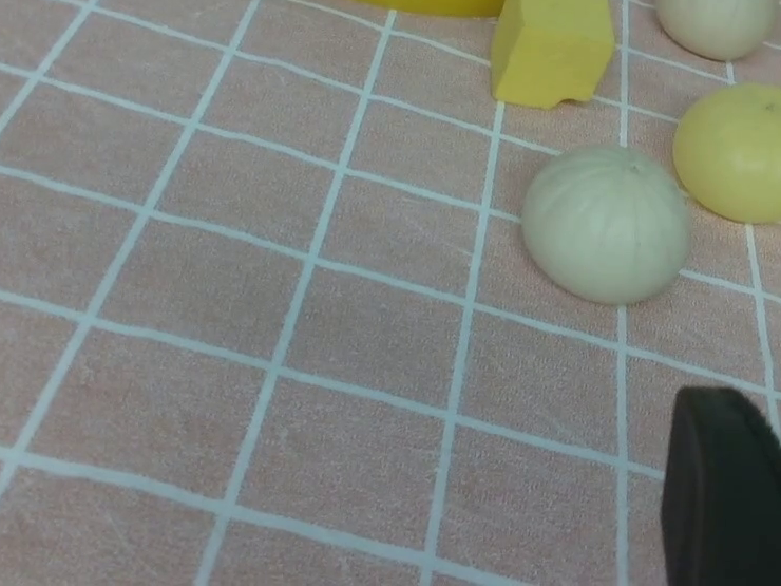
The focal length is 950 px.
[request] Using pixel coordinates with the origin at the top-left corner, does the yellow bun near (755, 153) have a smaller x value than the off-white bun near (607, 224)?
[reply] No
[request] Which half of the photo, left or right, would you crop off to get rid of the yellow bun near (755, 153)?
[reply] Right
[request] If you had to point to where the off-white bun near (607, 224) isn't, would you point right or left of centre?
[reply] Left
